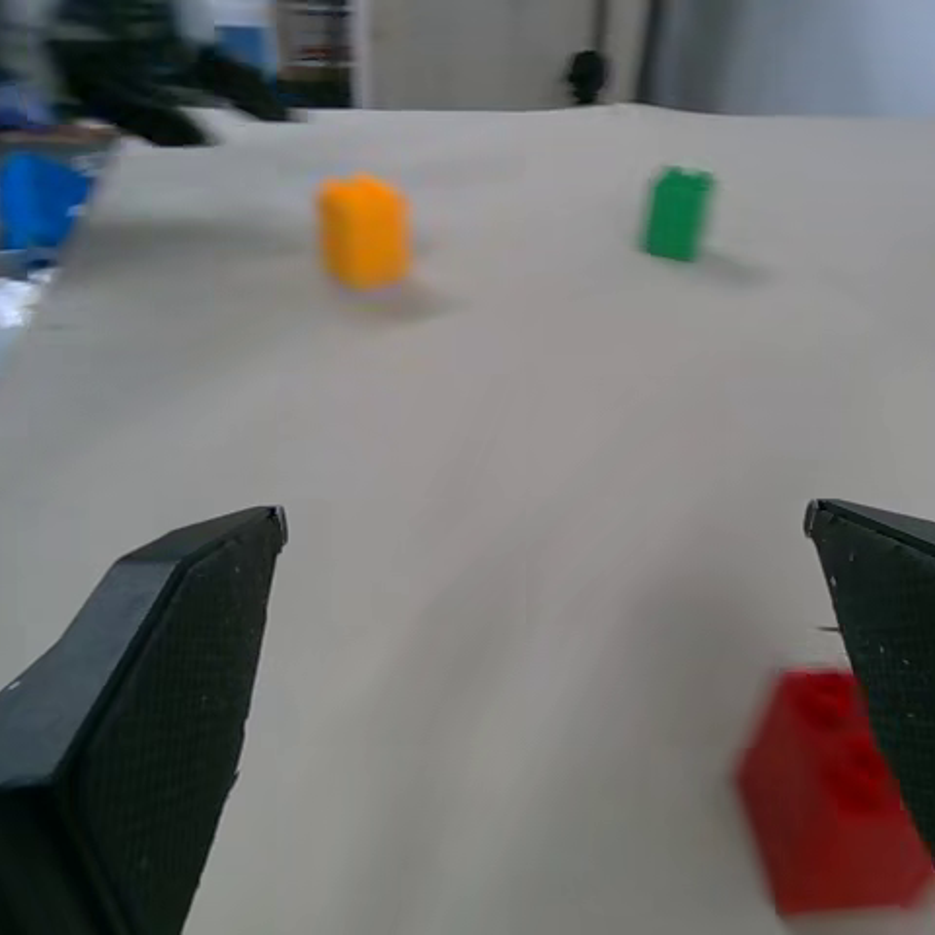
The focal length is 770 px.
Edge to edge, how wide is the yellow block in centimeters?
Answer:
around 3.9 cm
For a 6 cm opening, is the green cube at (678,193) narrow enough? Write 1 for yes and 0 for no.
Answer:
1
Checking: how far is the green cube at (678,193) from my camera right now in centimeters?
Answer:
around 40.8 cm
